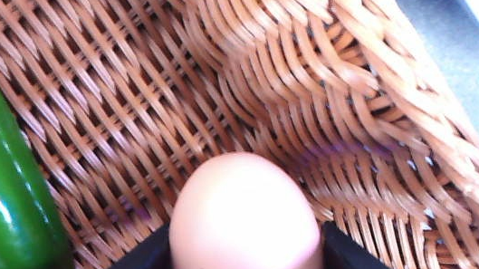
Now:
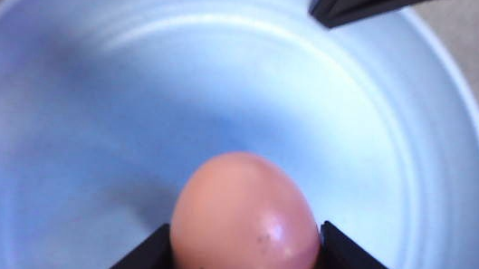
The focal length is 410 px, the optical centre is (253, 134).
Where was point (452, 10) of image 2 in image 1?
out of view
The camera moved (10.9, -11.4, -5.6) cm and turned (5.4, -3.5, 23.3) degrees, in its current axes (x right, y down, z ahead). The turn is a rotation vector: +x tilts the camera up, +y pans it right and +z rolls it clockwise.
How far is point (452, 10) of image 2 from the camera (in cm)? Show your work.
Match in image 1: out of view, so can't triangulate
Depth ≈ 23.6 cm
